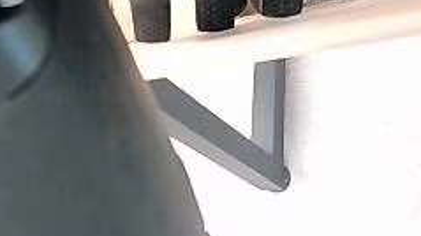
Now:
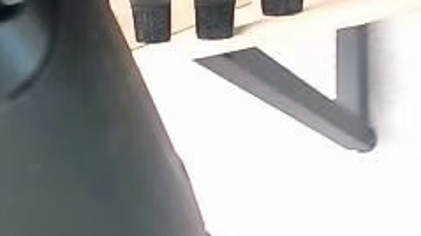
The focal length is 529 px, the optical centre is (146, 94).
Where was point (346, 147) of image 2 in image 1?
[259, 187]
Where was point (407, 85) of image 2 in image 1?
[321, 125]
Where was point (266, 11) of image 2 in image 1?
on the gripper
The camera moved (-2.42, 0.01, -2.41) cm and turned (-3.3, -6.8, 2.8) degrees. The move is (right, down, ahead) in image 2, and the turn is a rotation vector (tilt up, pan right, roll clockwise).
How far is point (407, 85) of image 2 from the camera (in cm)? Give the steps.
Same point in image 1: (321, 125)
Lens distortion: small
Without the rotation = (321, 125) rotated by (3.3, 6.8, -2.8) degrees = (394, 85)
Parallax in x = 394 − 407 = -13 px
Pixels from centre = 394 − 146 = 248 px
Depth = (focal length × move right − pixels from centre × move ahead) ÷ parallax = (529 × (-2.42) − 248 × (-2.41)) ÷ (-13) = (-1280.18 − (-597.68)) ÷ (-13) = -682.5 ÷ (-13) = 52.5 cm
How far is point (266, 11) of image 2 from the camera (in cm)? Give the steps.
Same point in image 1: it moves with the camera, so can't triangulate
Estimated depth ≈ 15.1 cm
